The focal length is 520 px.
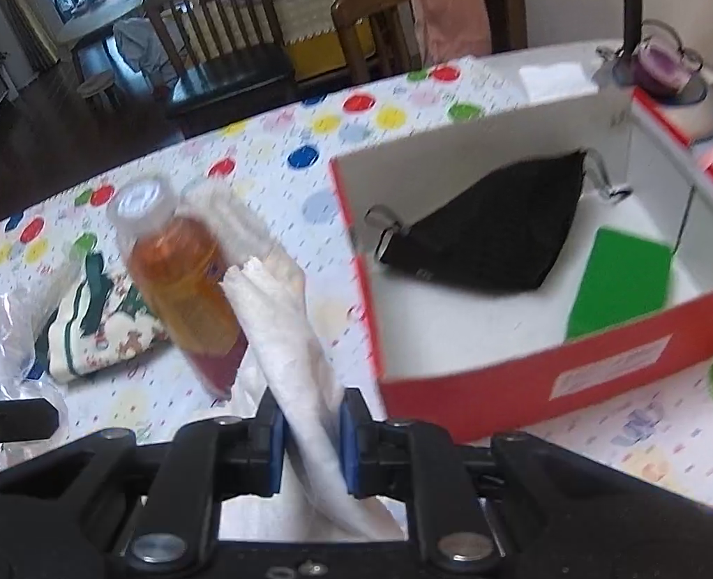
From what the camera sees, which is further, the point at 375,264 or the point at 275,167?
the point at 275,167

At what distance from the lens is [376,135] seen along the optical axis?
1.876 feet

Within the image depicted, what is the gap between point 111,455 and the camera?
0.081 m

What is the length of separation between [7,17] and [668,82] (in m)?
4.805

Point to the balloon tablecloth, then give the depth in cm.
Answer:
(674, 429), 29.1 cm

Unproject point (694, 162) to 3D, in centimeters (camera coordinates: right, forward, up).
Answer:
(24.7, 31.1, 8.9)

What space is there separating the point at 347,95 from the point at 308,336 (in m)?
0.571

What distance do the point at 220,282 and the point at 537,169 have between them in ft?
0.760

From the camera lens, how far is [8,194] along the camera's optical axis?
2.334 meters

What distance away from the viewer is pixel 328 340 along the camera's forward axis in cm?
40.5

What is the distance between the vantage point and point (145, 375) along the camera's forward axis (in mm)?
417

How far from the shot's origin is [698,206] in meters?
0.322

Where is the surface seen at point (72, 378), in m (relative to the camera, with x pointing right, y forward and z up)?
(-0.252, 0.412, -0.082)

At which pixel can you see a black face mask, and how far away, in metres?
(493, 227), 0.359 metres

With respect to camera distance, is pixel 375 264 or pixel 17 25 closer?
pixel 375 264

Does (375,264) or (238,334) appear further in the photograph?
(375,264)

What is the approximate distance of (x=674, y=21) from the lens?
576mm

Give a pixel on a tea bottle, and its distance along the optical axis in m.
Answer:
(185, 289), 0.296 m

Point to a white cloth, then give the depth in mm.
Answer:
[287, 351], 136 mm

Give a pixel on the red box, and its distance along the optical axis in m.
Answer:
[569,380], 0.274 m

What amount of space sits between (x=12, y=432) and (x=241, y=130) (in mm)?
547

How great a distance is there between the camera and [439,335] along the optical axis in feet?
1.250
